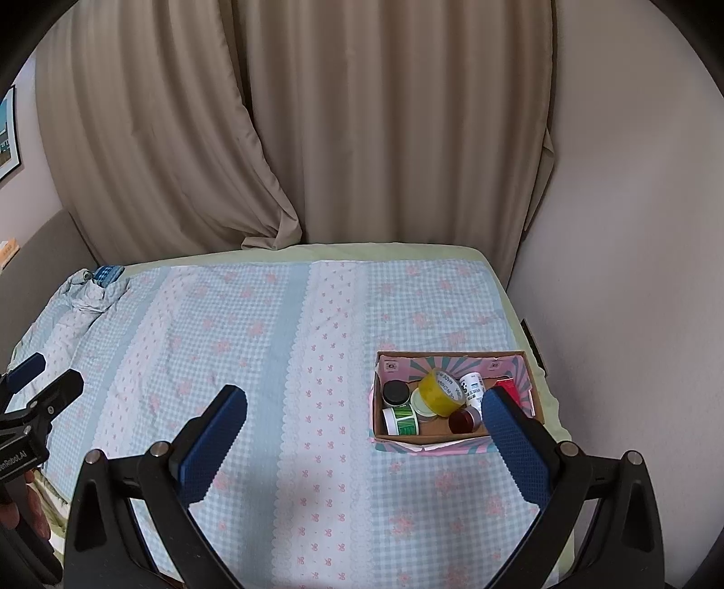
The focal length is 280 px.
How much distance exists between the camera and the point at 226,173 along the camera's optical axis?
2.521 ft

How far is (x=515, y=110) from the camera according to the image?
58.5 cm

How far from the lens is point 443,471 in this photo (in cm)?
43.3

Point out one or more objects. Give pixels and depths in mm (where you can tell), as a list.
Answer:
- pink patterned cardboard box [410, 446]: 428 mm
- red box [509, 388]
- yellow tape roll [441, 392]: 468 mm
- black-lidded jar [395, 392]: 501 mm
- green-labelled jar [401, 420]: 446 mm
- white bottle [473, 386]: 508 mm

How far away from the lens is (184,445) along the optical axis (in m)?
0.06

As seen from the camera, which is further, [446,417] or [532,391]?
[446,417]

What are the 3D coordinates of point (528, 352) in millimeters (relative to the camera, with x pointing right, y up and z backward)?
(444, -116, -634)

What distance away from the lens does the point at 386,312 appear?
0.71 metres

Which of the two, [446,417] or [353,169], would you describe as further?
[353,169]

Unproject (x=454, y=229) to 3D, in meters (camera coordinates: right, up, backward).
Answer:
(0.355, 0.306, -0.991)

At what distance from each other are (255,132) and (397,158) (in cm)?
45.6

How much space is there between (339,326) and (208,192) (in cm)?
68.8

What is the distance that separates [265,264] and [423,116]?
0.70m

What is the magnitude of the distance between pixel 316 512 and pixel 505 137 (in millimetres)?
1073

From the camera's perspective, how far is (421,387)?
50.3cm

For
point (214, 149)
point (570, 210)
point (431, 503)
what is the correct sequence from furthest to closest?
point (214, 149), point (570, 210), point (431, 503)

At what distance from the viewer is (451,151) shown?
2.467ft

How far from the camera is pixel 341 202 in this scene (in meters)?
0.90
